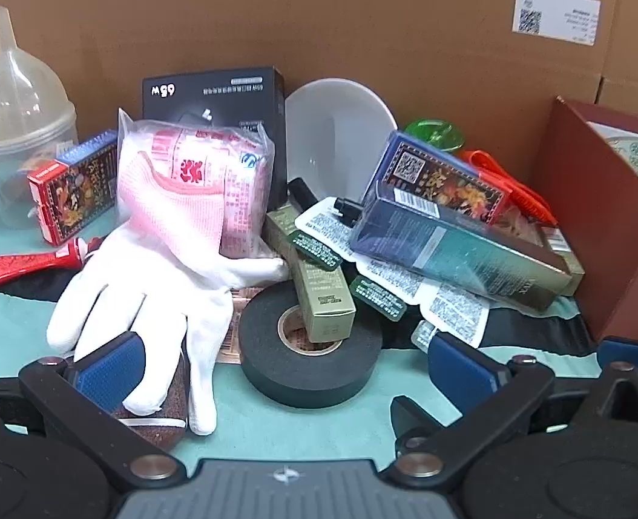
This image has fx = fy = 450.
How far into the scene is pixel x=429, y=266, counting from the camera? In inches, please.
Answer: around 10 inches
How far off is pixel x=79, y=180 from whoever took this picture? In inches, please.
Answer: around 12 inches
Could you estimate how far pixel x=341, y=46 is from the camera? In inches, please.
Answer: around 12 inches
